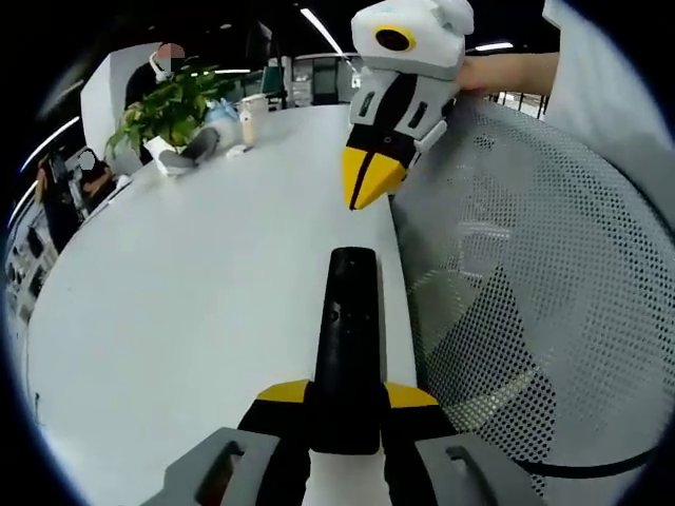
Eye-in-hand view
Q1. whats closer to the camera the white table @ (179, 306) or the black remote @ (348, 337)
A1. the black remote

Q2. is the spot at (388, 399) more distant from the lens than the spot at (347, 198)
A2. no

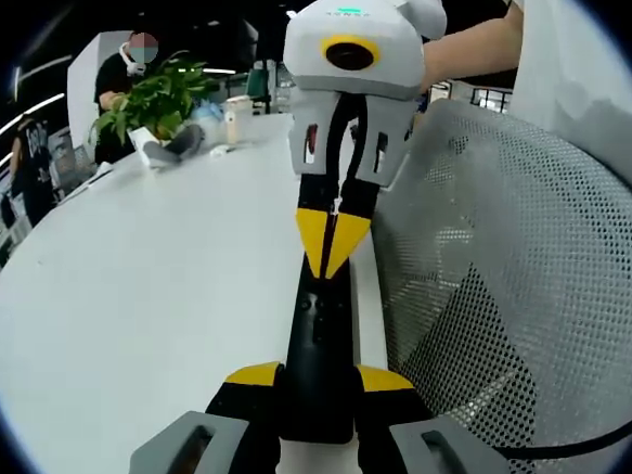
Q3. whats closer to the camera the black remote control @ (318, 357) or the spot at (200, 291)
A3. the black remote control @ (318, 357)

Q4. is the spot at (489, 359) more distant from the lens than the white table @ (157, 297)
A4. no

